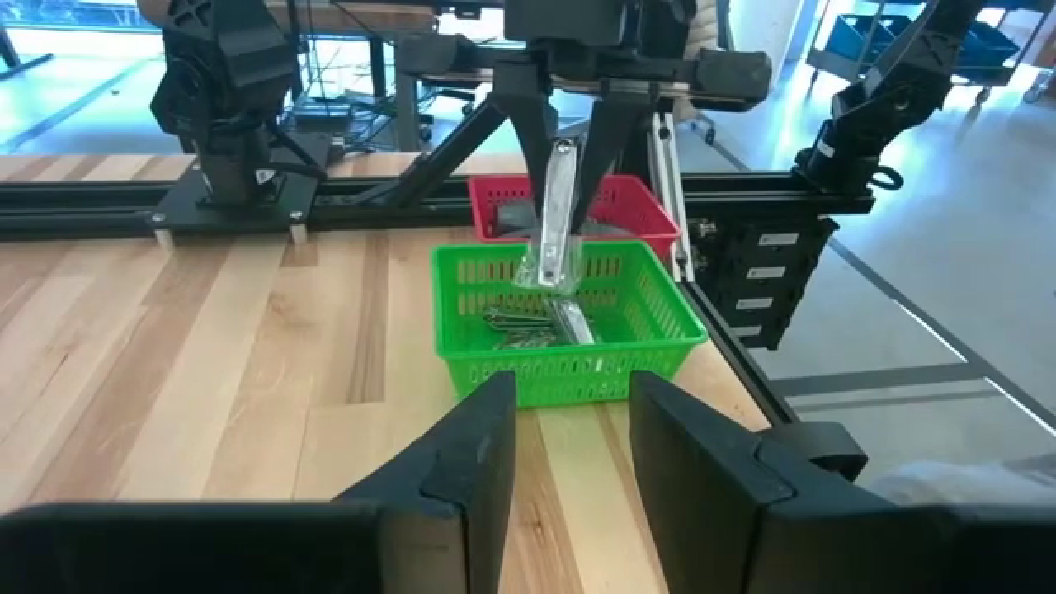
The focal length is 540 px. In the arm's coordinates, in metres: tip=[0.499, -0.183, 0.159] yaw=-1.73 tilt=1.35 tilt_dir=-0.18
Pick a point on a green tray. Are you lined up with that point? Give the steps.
Green tray: at (647, 327)
Where the gripper would land if it went straight down: below the image
Error right in the image ≈ 0.075 m
Error up in the image ≈ 0.213 m
Image right, in the arm's axes = (cos(yaw), sin(yaw)) = (cos(-1.73), sin(-1.73)) = (-0.159, -0.987)
Image up, in the arm's axes = (-sin(yaw), cos(yaw)) = (0.987, -0.159)
Move = error right * image right + error up * image up = 0.075 * (-0.159, -0.987) + 0.213 * (0.987, -0.159) = (0.198, -0.108) m
New position = tip + move = (0.499, -0.183) + (0.198, -0.108) = (0.697, -0.291) m
Length of the move = sqrt(0.198^2 + (-0.108)^2) = 0.226 m
Lined up (within 0.02 m)? 0.226 >= 0.02, so no
